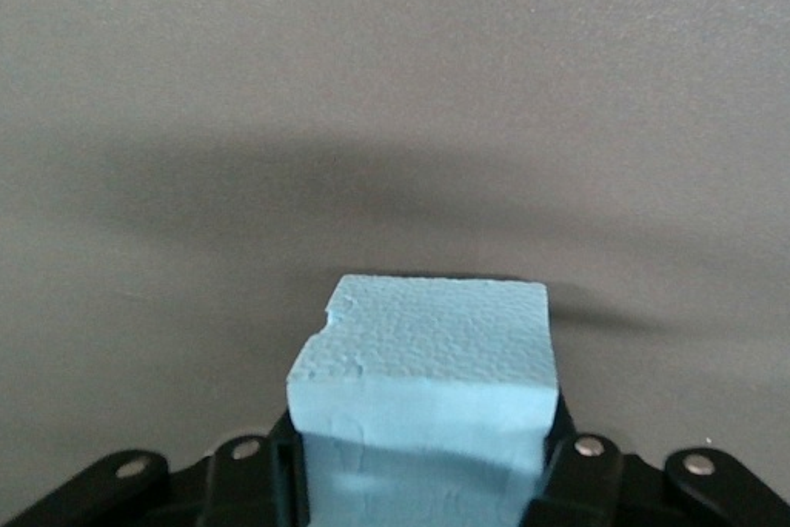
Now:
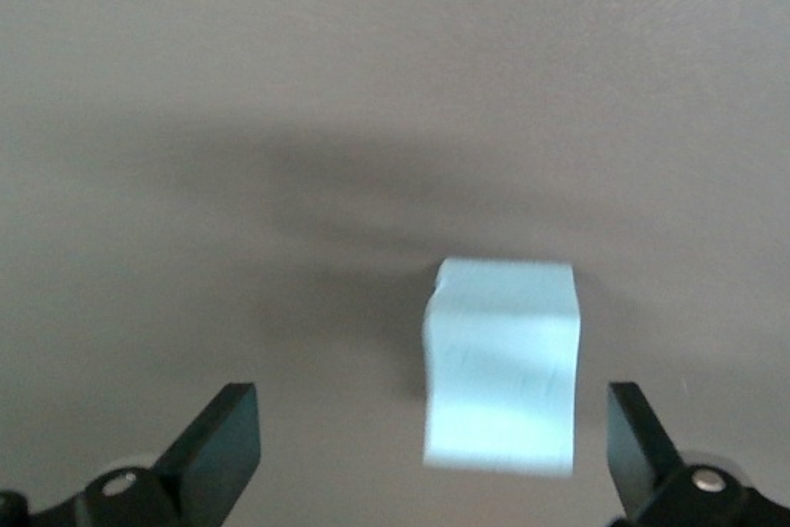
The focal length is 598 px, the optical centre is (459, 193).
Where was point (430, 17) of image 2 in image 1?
out of view
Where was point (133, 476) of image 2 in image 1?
on the gripper
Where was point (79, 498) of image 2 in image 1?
on the gripper
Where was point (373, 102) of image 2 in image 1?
[239, 31]
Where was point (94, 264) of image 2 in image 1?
out of view
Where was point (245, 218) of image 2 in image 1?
[66, 212]
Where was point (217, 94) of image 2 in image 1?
[10, 28]
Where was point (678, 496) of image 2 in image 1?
on the gripper
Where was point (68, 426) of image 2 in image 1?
out of view
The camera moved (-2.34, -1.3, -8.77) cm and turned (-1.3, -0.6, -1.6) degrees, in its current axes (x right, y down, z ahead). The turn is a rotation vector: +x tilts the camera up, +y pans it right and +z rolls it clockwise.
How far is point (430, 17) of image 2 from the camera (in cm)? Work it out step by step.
Same point in image 1: out of view, so can't triangulate
Depth ≈ 24.9 cm
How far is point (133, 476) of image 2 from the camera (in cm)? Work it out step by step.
Same point in image 1: it moves with the camera, so can't triangulate
Depth ≈ 10.8 cm
